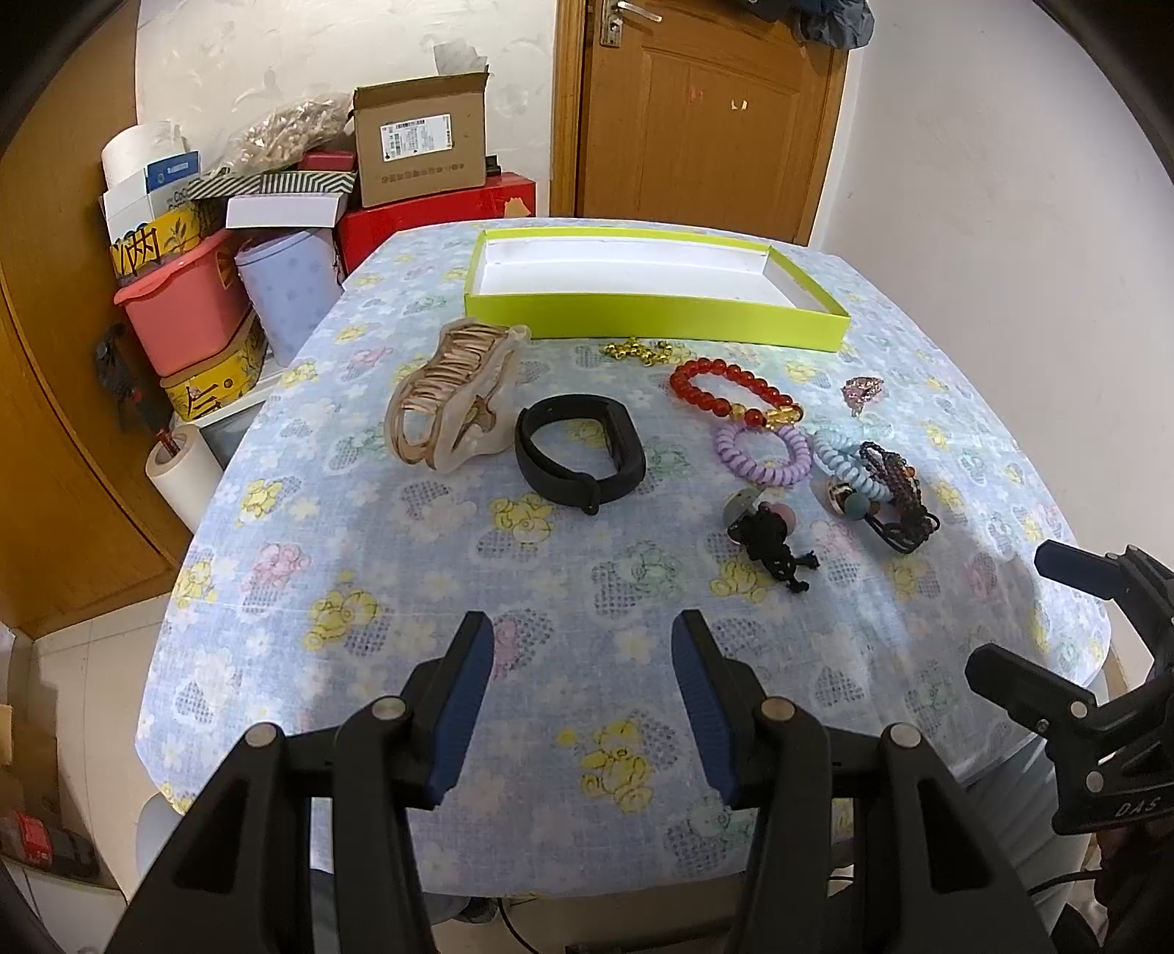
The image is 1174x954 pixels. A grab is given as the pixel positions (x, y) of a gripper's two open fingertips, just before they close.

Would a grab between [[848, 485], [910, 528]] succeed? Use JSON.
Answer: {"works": false, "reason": "too_narrow"}

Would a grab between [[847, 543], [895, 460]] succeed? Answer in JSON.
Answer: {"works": true}

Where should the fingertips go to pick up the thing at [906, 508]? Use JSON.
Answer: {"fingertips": [[814, 461], [940, 552]]}

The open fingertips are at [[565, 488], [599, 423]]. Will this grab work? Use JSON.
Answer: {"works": false, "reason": "too_narrow"}

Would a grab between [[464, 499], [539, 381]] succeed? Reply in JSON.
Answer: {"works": false, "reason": "slips"}

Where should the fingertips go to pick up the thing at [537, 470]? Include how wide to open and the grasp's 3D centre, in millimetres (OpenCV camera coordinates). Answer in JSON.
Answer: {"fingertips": [[519, 512], [653, 426]], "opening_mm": 82, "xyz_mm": [5, -17, 200]}

